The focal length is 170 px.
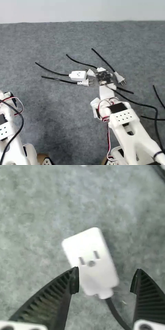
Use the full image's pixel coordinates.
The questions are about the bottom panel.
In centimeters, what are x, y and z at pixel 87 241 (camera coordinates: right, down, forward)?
(0.4, -0.5, 13.1)

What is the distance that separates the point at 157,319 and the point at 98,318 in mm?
81

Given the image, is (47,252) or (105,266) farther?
(47,252)

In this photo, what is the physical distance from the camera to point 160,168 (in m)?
0.136

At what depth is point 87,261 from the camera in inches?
5.23

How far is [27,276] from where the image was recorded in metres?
0.155

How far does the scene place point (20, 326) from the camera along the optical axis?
0.074 metres

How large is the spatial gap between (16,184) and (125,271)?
4.84 inches

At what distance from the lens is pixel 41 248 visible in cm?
15.2

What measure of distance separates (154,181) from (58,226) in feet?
0.300

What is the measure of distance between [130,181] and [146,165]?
1.9 centimetres

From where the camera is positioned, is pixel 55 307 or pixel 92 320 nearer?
pixel 55 307

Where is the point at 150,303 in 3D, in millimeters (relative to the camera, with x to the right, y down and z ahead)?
(37, 31, 90)

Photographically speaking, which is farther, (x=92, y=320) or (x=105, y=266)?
(x=92, y=320)

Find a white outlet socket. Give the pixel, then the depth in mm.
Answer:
[89, 261], 133 mm

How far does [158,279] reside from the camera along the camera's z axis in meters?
0.144

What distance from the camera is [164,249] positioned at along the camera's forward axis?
0.142 meters

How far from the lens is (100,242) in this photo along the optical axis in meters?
0.129
